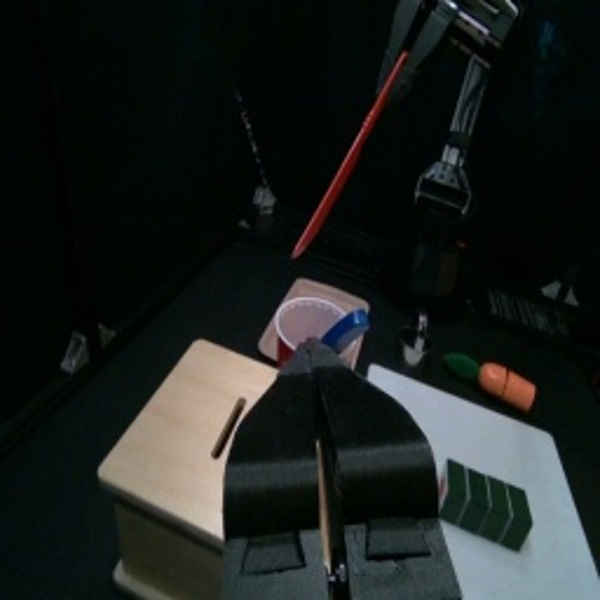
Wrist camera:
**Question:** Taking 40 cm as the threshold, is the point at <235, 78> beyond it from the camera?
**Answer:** Yes.

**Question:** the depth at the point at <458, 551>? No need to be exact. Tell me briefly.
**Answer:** The depth of the point at <458, 551> is 38 cm.

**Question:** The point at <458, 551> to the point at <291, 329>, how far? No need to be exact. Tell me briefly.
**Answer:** The 3D distance between the point at <458, 551> and the point at <291, 329> comes to 26 cm.

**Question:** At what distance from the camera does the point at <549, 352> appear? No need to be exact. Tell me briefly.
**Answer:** From where the picture was taken, the point at <549, 352> is about 69 cm away.

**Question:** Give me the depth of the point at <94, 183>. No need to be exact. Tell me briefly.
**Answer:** In this image, the depth of the point at <94, 183> is roughly 46 cm.

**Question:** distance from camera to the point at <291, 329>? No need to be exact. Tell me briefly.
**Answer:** The point at <291, 329> sits 46 cm from the camera.

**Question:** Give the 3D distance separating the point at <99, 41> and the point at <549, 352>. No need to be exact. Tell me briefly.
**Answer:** Going straight from the point at <99, 41> to the point at <549, 352> covers 82 cm.

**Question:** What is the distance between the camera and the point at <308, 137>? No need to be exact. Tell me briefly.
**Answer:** The range from the camera to the point at <308, 137> is 98 cm.

